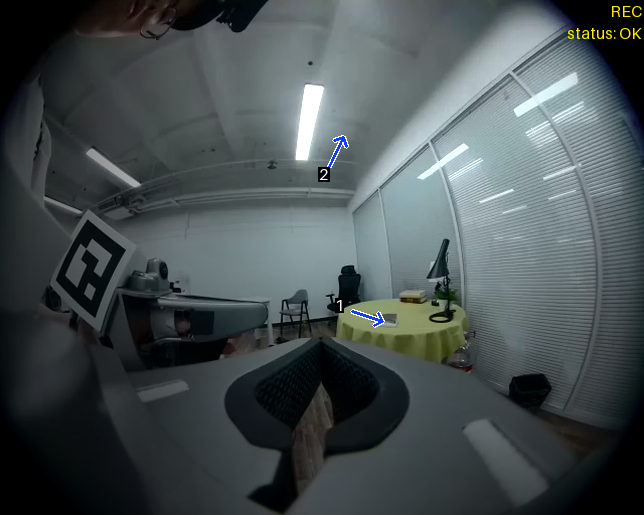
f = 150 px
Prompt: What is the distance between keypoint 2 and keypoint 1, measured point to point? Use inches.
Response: about 127.9 in

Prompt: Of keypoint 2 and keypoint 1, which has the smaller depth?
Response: keypoint 1

